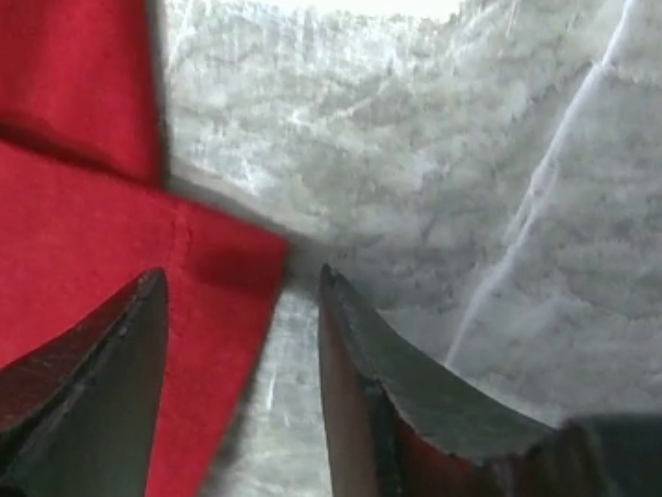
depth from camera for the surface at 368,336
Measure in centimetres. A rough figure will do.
11 cm
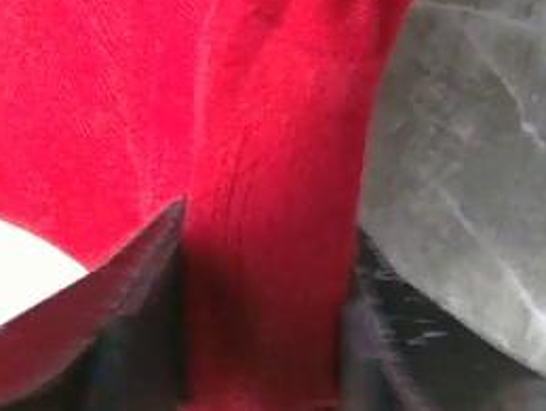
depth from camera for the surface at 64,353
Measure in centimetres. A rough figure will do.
8 cm
